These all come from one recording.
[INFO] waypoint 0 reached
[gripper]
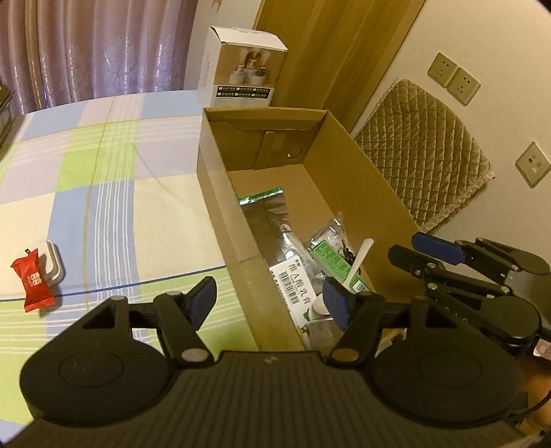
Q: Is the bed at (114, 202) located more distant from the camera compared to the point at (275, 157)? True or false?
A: False
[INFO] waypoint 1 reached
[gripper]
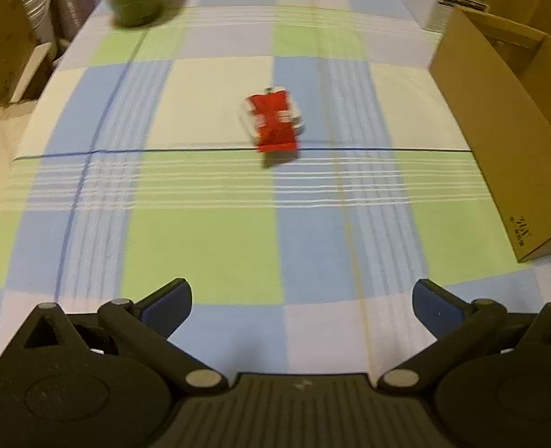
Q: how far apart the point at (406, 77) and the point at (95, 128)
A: Approximately 17.4 inches
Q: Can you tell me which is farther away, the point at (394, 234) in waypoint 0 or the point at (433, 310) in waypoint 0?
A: The point at (394, 234) in waypoint 0
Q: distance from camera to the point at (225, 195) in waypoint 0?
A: Approximately 10.4 inches
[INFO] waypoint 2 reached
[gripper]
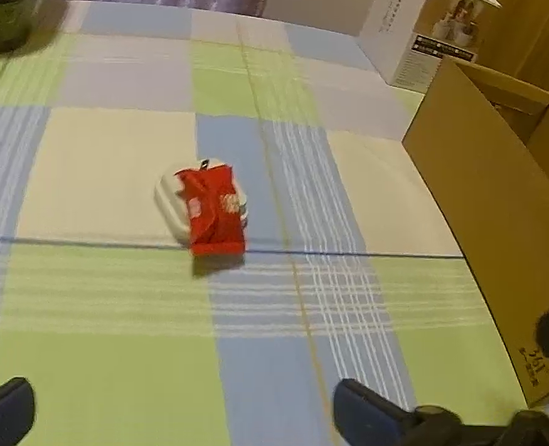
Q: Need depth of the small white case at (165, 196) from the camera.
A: Approximately 14.0 inches
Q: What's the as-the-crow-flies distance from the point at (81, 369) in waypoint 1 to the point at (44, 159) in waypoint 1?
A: Approximately 15.4 inches
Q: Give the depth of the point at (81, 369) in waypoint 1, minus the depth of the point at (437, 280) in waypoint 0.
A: -3.5 inches
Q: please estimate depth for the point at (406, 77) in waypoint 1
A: Approximately 17.6 inches
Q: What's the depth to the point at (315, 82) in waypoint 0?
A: Approximately 26.7 inches
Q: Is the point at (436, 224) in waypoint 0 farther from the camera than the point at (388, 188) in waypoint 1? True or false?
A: True
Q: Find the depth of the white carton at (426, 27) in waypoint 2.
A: Approximately 23.1 inches
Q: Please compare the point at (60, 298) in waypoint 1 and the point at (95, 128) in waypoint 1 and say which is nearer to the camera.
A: The point at (60, 298) in waypoint 1
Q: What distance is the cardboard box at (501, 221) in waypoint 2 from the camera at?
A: Approximately 15.6 inches
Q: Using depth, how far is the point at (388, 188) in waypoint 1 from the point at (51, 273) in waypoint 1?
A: Approximately 14.4 inches
